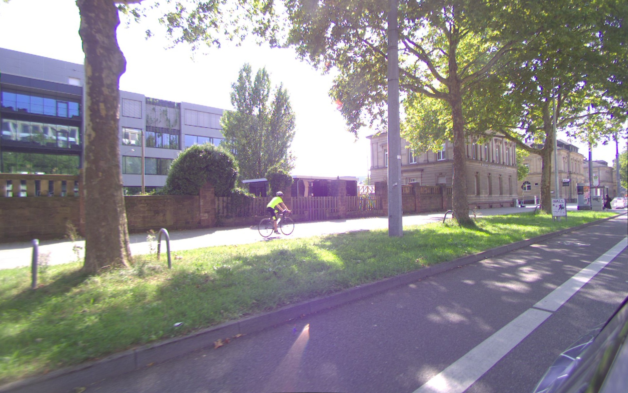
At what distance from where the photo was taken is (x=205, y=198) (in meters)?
15.6

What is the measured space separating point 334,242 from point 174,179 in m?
9.61

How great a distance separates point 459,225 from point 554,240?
3.75 m

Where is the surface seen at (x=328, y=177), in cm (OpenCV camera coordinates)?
(131, -101, 2266)

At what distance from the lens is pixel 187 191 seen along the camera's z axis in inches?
604

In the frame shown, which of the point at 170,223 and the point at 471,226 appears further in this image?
the point at 170,223

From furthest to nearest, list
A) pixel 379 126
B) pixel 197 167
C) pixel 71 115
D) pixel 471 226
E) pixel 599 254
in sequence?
1. pixel 71 115
2. pixel 379 126
3. pixel 197 167
4. pixel 471 226
5. pixel 599 254

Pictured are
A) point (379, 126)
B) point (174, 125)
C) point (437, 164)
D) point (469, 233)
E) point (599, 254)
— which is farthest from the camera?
point (174, 125)

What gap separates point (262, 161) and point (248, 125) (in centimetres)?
346

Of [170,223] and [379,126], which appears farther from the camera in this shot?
[379,126]

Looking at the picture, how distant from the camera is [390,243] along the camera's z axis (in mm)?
8775

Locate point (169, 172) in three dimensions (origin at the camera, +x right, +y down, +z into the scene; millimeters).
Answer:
(-6476, -923, 15047)

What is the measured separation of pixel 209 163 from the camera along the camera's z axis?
52.3 ft

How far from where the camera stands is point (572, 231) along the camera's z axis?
1281cm

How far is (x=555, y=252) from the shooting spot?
8.08 meters

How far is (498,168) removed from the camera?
131ft

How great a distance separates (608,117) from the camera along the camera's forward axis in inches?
1037

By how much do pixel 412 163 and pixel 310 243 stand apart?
32.3 m

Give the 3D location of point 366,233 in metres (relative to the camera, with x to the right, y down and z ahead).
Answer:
(2.15, 1.48, 12.22)

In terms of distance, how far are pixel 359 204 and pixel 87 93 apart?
19.0m

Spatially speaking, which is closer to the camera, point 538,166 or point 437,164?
point 437,164

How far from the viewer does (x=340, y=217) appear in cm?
2124

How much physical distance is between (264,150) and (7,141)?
31.9 metres
